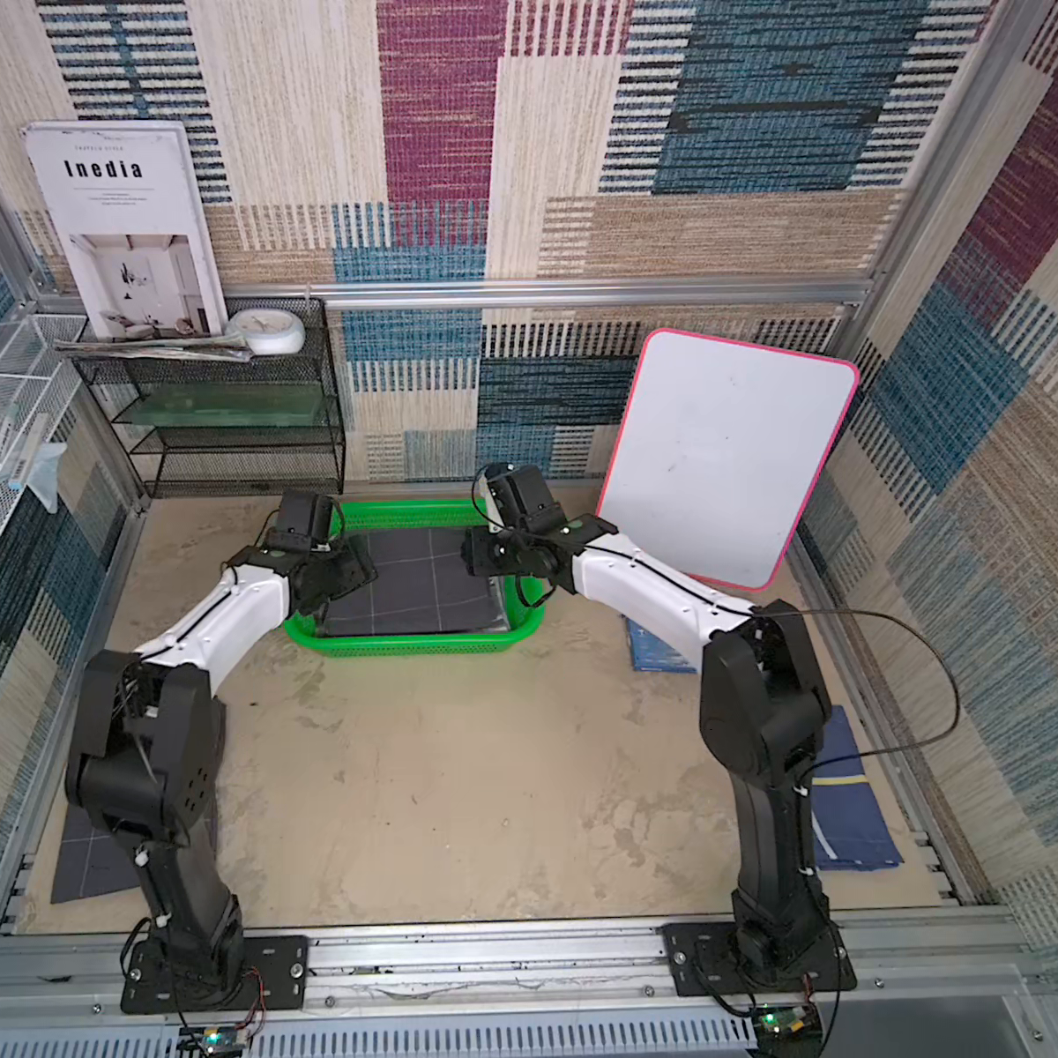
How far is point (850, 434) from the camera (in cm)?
104.9
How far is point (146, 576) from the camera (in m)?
1.110
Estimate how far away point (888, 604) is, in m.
0.978
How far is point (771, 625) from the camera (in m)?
0.547
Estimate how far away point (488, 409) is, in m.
1.146
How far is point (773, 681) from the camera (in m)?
0.573
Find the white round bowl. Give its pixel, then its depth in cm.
(266, 331), 90.8 cm
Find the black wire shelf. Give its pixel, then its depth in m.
(267, 425), 0.948 m
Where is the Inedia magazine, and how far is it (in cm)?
(148, 271), 84.6 cm
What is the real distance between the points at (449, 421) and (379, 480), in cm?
18.6
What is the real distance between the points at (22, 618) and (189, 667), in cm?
55.9
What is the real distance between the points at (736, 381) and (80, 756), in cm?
87.0
